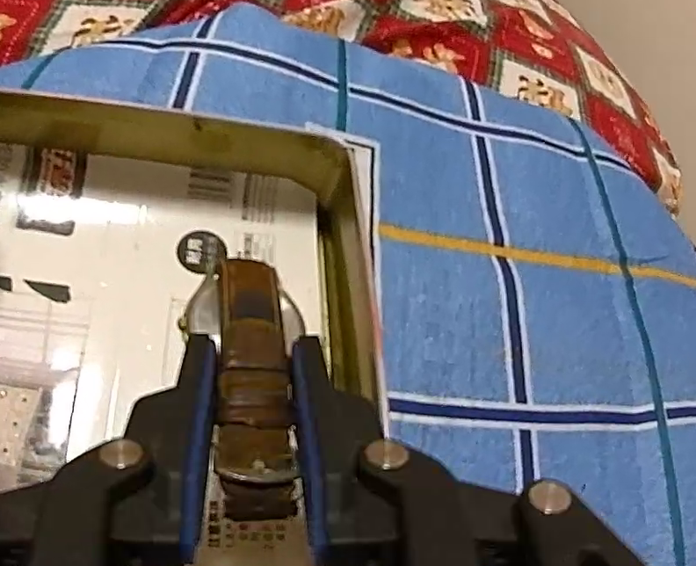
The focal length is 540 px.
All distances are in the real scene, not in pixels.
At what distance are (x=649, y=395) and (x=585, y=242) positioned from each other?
85mm

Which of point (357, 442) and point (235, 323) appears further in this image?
point (235, 323)

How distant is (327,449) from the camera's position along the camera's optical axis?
0.282 ft

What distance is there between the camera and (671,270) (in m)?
0.263

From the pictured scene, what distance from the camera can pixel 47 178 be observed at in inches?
7.13

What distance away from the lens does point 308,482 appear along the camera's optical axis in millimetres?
83

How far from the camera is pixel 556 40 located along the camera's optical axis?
0.440 meters

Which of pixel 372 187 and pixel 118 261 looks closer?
pixel 118 261

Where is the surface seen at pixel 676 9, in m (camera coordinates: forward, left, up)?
(1.089, -0.907, 0.659)

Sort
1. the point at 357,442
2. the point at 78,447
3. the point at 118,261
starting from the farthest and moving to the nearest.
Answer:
1. the point at 118,261
2. the point at 78,447
3. the point at 357,442

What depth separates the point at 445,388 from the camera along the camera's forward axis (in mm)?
198

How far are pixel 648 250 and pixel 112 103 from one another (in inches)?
10.75

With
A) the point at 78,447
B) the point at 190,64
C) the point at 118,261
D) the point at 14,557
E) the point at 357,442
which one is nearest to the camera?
the point at 14,557

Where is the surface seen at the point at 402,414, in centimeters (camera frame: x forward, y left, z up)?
(18.8, -2.0, -4.7)

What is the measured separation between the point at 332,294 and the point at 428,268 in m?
0.053

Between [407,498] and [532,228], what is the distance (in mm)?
206

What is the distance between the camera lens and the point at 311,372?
0.106 m

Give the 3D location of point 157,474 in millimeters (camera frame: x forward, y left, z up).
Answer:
(77, 28, -31)

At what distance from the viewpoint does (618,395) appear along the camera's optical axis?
0.702 ft

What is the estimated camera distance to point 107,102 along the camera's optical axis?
16.2 cm

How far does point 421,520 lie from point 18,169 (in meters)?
0.190

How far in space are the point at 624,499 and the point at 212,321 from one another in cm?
17.9

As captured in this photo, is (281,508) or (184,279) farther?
(184,279)
